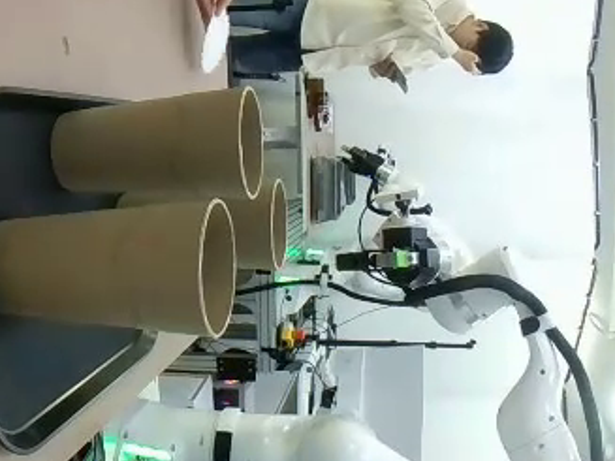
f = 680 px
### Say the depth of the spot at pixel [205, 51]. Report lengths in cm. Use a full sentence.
Looking through the camera, the spot at pixel [205, 51] is about 101.5 cm away.

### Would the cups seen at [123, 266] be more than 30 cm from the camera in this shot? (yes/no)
Yes.

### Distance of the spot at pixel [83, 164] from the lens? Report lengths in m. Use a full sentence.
Relative to the camera, the spot at pixel [83, 164] sits at a depth of 0.509 m.

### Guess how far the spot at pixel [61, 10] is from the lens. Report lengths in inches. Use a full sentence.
From the lens, the spot at pixel [61, 10] is about 21.5 in away.

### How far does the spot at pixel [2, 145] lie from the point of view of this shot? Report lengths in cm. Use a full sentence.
Measured from the camera, the spot at pixel [2, 145] is 44.5 cm away.

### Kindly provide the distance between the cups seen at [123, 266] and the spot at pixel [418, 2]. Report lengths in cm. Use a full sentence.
The real-world distance between the cups seen at [123, 266] and the spot at pixel [418, 2] is approximately 213.5 cm.

